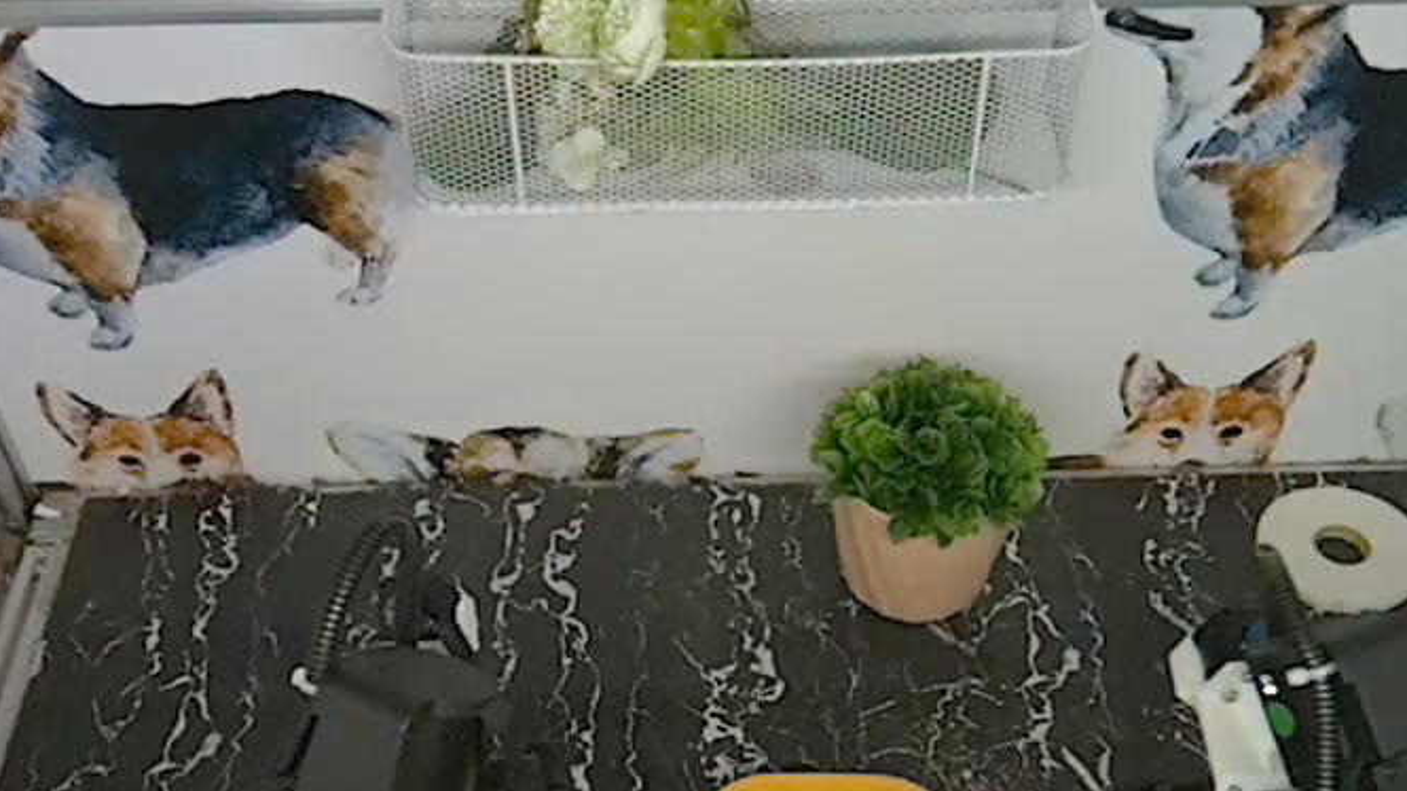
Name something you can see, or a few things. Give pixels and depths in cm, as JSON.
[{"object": "potted green plant", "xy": [923, 464], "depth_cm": 101.2}]
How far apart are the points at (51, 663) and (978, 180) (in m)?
0.723
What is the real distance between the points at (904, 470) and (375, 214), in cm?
40.5
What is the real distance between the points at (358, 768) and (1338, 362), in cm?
91.6
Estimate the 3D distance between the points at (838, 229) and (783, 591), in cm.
26.4
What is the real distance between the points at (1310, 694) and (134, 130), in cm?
81.6
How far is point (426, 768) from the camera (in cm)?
59.2
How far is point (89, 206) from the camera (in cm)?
107.5
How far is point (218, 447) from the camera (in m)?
1.247
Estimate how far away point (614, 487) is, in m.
1.258
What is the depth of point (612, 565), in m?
1.189
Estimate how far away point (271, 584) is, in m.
1.184
